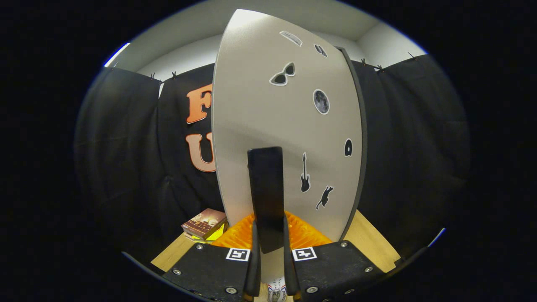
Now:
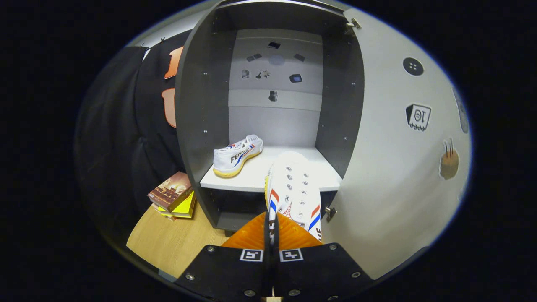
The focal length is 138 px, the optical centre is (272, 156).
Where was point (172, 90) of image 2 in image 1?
[196, 136]
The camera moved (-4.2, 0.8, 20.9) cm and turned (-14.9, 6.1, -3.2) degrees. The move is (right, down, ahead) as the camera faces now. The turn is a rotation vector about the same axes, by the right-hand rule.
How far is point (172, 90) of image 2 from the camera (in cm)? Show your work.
In image 1: (196, 136)
Lens distortion: too large to triangulate
Depth ≈ 57.8 cm
